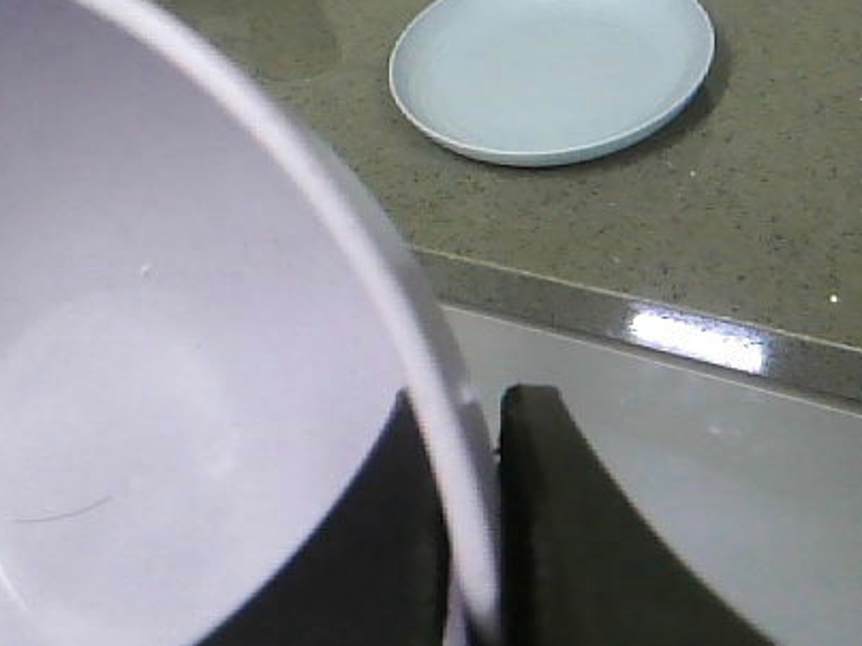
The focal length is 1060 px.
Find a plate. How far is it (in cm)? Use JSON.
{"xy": [548, 63], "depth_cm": 75.8}
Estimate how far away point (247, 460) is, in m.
0.153
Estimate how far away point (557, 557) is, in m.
0.082
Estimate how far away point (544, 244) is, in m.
0.633
